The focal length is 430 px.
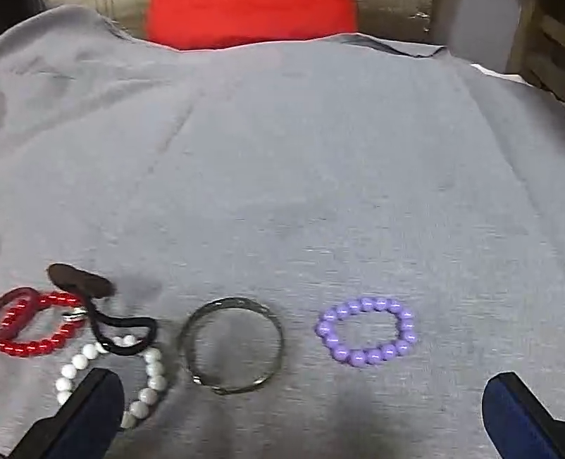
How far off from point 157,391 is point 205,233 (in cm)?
12.6

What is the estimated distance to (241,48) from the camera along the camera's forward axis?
0.64 metres

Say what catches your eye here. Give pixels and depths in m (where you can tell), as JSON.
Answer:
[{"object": "metal bangle", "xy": [231, 346]}, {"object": "grey cloth", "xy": [292, 188], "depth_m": 0.343}, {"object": "purple bracelet", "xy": [366, 331]}, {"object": "white bracelet", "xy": [149, 396]}, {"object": "black hair tie", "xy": [124, 335]}]

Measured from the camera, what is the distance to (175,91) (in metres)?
0.51

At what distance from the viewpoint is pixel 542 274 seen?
0.26 meters

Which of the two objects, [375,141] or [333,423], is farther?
[375,141]

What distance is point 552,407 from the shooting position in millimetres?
193

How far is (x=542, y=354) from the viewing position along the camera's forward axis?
0.718 feet

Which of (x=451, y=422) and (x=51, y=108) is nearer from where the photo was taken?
(x=451, y=422)

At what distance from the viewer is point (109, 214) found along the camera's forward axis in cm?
33.5

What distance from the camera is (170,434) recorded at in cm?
20.0

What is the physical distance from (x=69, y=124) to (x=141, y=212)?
0.24 metres

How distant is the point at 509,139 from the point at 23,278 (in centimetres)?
45.6

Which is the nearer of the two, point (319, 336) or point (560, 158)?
point (319, 336)

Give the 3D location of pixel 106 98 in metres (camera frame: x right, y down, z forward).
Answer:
(-0.230, -0.171, 0.517)

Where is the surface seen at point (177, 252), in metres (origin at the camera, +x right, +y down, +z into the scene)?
(-0.073, 0.016, 0.296)

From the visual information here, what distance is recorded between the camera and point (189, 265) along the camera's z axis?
287 mm

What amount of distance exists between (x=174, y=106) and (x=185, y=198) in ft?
0.61
